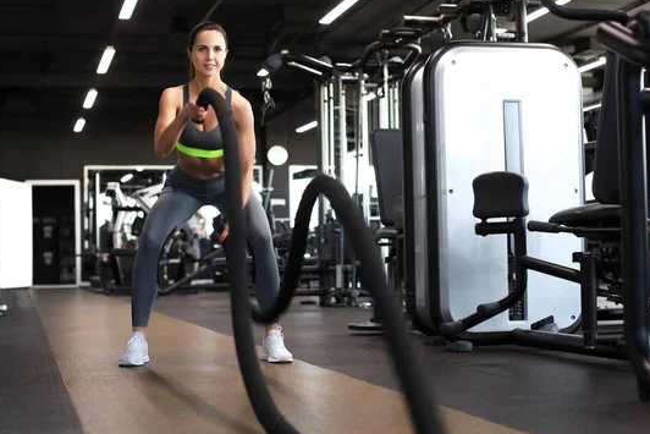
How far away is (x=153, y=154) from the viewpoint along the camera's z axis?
19337mm

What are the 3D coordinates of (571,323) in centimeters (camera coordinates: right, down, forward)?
(108, 46, 418)

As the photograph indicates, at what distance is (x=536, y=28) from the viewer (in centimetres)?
1397

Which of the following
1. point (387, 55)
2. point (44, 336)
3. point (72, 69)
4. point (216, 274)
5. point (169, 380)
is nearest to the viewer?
point (169, 380)

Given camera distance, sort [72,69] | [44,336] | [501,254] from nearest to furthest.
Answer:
[501,254], [44,336], [72,69]

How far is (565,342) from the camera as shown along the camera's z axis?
354 centimetres

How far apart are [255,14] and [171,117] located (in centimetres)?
1058

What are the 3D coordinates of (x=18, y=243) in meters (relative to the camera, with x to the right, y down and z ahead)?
(-5.35, 0.47, 16.57)

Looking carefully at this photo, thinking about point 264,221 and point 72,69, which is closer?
point 264,221

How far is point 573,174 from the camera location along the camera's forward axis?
4.27 m

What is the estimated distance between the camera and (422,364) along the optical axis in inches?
51.6

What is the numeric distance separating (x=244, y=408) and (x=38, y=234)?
18352 mm

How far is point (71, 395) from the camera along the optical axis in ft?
8.85

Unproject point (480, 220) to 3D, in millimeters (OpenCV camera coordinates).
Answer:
(682, 16, 4184)

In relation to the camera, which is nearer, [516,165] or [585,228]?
[585,228]

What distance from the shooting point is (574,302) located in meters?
4.19

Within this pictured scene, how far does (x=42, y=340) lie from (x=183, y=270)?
27.2 feet

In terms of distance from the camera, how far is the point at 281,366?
331 cm

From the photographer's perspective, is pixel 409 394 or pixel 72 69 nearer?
pixel 409 394

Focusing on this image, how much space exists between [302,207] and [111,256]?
10548mm

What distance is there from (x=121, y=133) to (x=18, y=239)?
365cm

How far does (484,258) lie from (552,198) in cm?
42

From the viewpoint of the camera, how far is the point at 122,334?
5.00 metres
